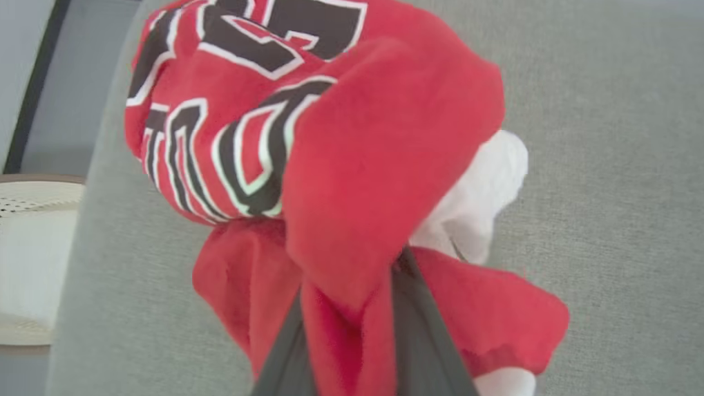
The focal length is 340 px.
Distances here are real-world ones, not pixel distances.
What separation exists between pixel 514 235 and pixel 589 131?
93 millimetres

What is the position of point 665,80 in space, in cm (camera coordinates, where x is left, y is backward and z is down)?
(-23.2, -22.9, -8.6)

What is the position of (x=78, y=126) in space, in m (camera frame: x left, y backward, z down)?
(0.520, -0.647, -0.136)

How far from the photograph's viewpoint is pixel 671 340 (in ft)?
0.673

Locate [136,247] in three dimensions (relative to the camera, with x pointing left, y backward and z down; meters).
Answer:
(0.147, -0.240, 0.033)

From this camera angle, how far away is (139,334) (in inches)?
9.16

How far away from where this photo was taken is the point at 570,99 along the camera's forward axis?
22.9 centimetres

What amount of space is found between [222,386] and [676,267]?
11.81 inches

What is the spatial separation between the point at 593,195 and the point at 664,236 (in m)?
0.053

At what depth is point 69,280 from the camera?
0.245 m

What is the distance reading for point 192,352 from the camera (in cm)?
22.7

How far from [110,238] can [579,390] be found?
0.321 m

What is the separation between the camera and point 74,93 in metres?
0.661

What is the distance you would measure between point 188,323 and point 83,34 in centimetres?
74.7

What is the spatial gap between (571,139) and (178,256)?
0.278m

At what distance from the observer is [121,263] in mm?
240

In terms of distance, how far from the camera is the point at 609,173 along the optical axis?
0.220 m

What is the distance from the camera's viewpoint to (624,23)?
0.239 metres
